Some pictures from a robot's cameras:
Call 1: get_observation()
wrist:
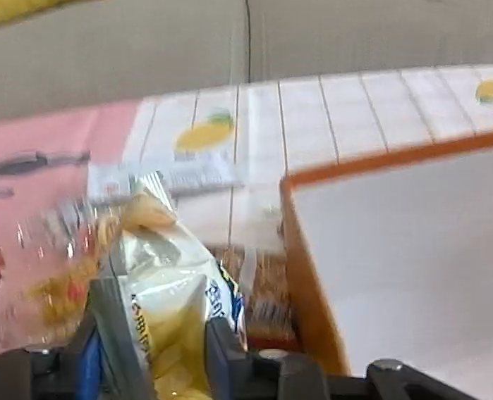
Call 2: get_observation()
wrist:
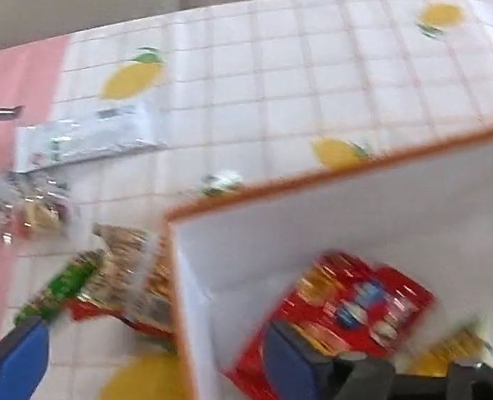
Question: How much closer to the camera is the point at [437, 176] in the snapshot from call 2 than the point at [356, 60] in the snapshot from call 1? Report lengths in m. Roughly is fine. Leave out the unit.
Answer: 0.33

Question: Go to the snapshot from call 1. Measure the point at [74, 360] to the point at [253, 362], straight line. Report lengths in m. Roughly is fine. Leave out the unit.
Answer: 0.04

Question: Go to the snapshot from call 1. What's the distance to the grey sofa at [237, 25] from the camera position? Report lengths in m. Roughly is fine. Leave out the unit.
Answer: 0.80

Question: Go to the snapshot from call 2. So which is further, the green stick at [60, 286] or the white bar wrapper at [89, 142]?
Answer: white bar wrapper

